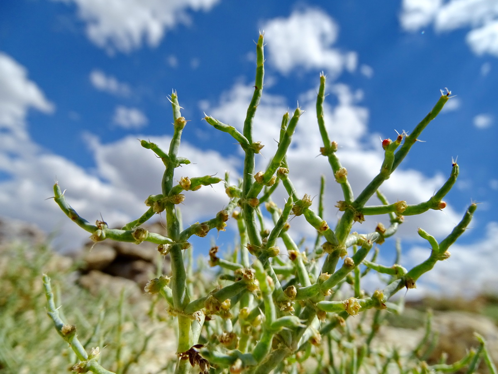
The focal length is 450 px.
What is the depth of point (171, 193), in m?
0.927
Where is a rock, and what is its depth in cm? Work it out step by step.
Position in the image: (125, 257)
Edges: (81, 261), (168, 257)
Size in pixels = √((168 − 81)² + (261 − 257)²) = 87 px
True size ≈ 80.0 cm
Depth = focal length × true size ÷ size in pixels = 450 × 80.0 ÷ 87 = 413.8 cm
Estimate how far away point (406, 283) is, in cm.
98.0
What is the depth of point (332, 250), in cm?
96.2
